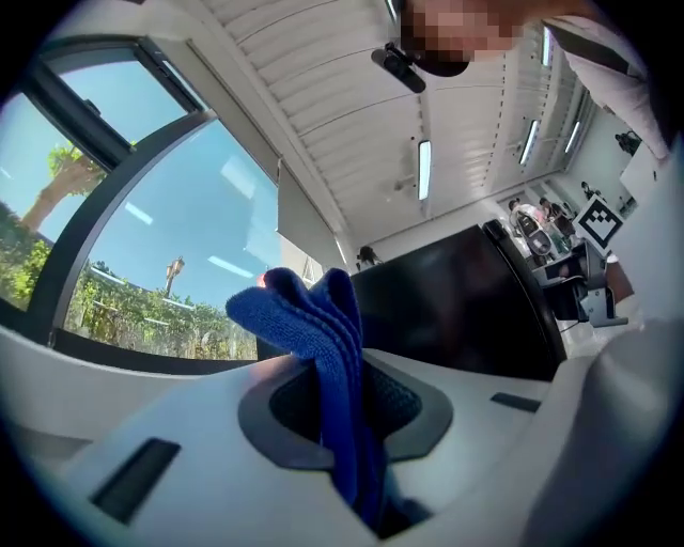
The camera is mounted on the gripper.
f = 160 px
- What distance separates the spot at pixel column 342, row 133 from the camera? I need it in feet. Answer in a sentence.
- The picture puts the spot at pixel column 342, row 133 at a depth of 6.2 feet.
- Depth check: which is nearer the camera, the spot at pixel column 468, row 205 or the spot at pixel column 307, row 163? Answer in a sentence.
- Between the spot at pixel column 468, row 205 and the spot at pixel column 307, row 163, the one that comes first in depth is the spot at pixel column 307, row 163.
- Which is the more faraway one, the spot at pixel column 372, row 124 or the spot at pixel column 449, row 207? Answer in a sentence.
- Checking the spot at pixel column 372, row 124 against the spot at pixel column 449, row 207, the farther from the camera turns out to be the spot at pixel column 449, row 207.
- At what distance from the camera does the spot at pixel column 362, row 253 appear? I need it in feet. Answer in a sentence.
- From where the picture was taken, the spot at pixel column 362, row 253 is about 6.9 feet away.
